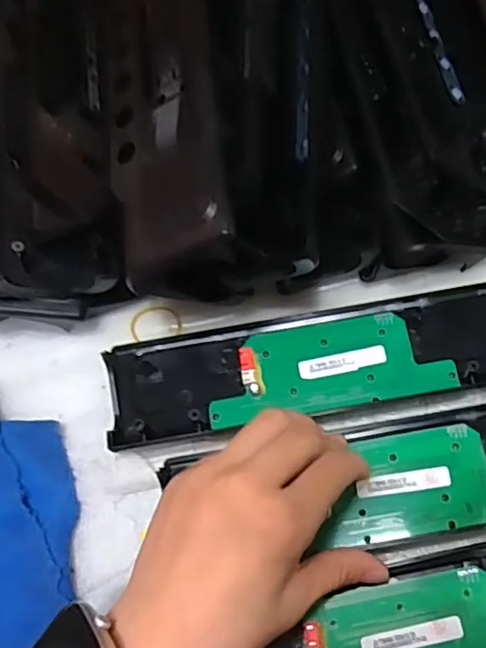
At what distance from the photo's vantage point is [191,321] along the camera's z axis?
1.223 ft

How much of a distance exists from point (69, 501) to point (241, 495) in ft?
0.443

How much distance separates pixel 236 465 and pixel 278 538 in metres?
0.039

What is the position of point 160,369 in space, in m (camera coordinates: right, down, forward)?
(-0.046, 0.029, 0.356)

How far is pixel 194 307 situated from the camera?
0.377 m

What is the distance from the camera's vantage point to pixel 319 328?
1.130ft

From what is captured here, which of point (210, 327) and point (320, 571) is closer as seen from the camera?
point (320, 571)

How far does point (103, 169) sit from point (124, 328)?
9.4 cm

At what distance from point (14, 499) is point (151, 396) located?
0.298ft

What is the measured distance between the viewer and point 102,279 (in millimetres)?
353

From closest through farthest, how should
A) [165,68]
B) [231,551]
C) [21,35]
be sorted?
[231,551], [165,68], [21,35]

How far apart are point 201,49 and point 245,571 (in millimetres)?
247

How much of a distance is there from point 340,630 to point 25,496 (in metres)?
0.184

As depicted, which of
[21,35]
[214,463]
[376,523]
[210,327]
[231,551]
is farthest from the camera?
[21,35]

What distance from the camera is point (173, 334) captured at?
1.223 ft

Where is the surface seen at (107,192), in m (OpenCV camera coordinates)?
(-0.065, -0.063, 0.326)

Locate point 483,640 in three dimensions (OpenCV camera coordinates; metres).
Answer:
(0.114, 0.150, 0.253)

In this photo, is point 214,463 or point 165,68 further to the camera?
point 165,68

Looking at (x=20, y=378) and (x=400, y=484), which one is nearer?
(x=400, y=484)

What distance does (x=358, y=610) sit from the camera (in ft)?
0.891

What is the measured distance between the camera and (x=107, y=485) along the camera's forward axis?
33.1cm

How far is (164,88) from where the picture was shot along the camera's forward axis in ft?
1.049

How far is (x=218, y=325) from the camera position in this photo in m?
0.367
